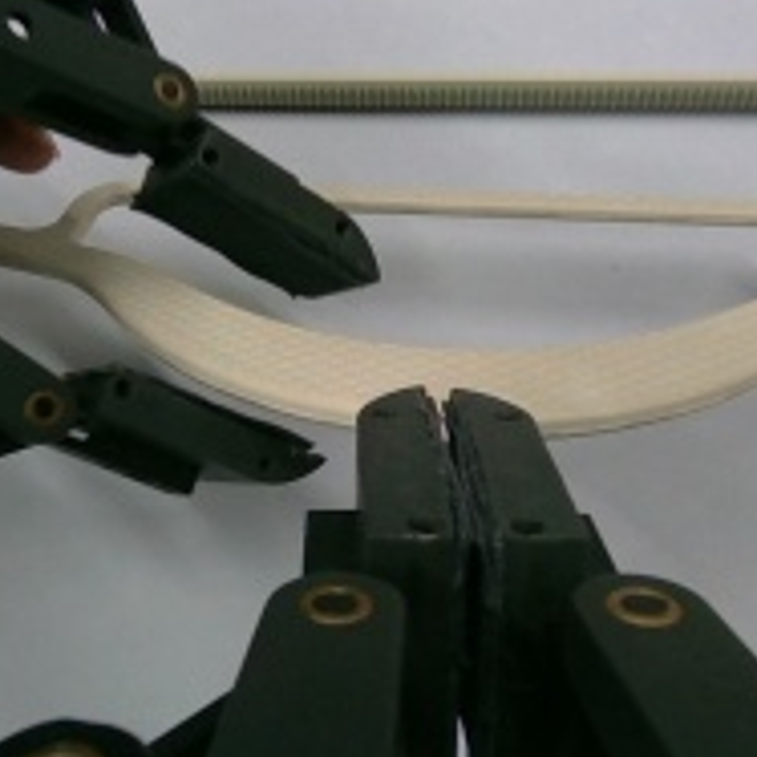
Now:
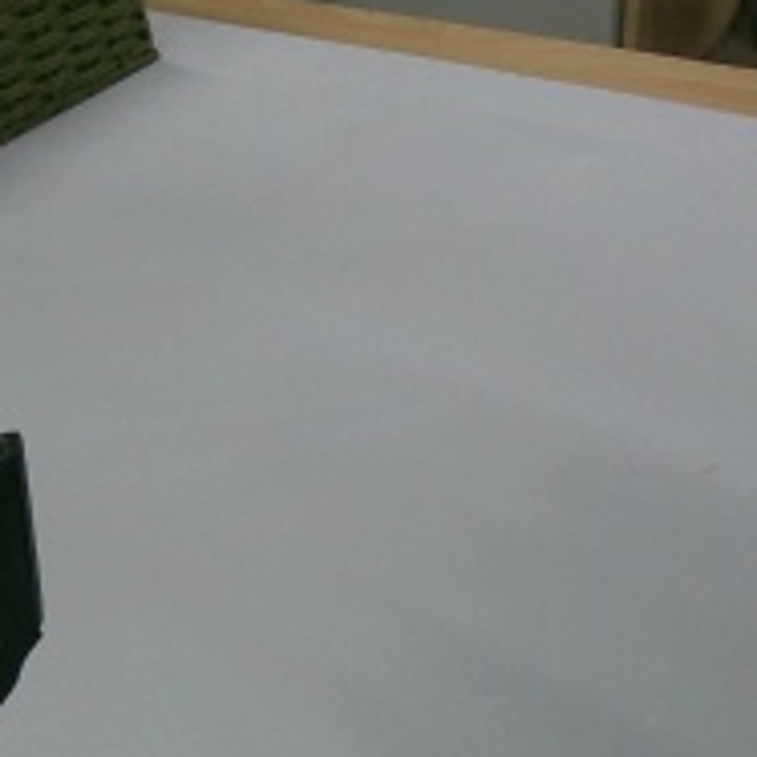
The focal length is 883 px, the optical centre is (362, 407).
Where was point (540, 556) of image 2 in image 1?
out of view
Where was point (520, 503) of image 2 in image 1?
out of view
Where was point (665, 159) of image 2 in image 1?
out of view
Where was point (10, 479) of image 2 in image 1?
on the gripper
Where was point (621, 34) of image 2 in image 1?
out of view
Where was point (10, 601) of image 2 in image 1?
on the gripper
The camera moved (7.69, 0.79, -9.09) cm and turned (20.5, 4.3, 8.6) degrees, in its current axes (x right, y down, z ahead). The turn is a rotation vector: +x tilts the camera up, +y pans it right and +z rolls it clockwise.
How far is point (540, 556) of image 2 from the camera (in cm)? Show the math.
Match in image 1: out of view, so can't triangulate
Depth by eye ≈ 24.9 cm
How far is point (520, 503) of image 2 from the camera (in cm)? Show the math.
Match in image 1: out of view, so can't triangulate
Depth by eye ≈ 26.3 cm
